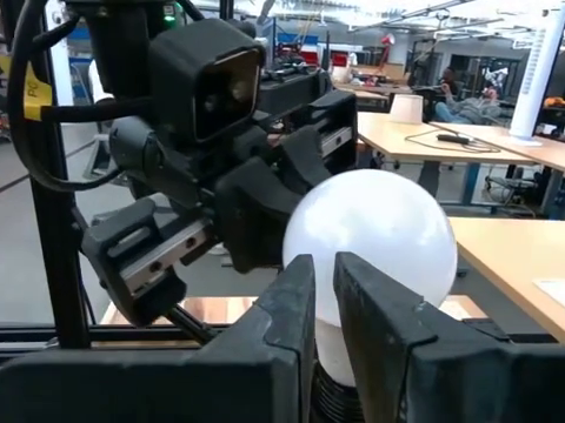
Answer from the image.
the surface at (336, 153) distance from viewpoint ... 0.25 meters
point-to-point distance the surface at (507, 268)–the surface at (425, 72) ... 4.16 meters
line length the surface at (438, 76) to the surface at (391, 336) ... 4.94 meters
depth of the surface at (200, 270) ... 2.18 meters
